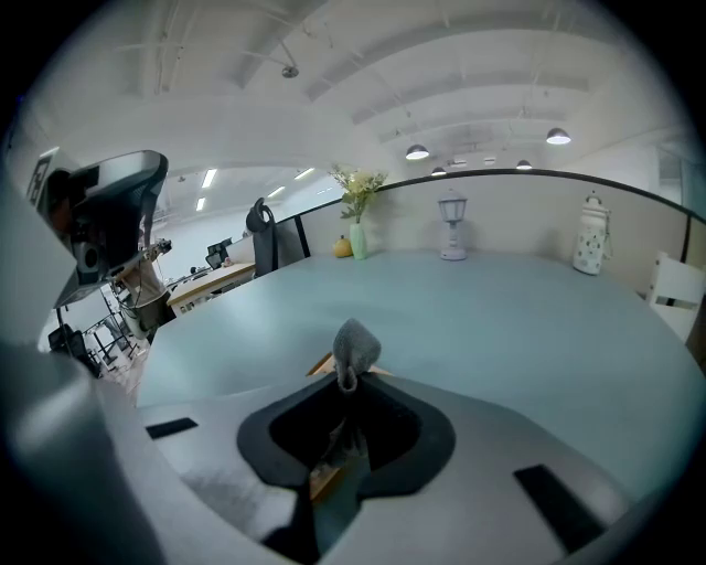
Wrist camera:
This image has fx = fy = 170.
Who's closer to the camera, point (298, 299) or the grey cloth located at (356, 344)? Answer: grey cloth located at (356, 344)
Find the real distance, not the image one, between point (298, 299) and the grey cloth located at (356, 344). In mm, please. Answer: 297
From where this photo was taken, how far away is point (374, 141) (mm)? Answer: 3722
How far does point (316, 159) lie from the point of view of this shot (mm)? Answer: 2622
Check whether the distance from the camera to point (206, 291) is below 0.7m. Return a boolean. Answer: False
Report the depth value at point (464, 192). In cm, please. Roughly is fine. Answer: 41
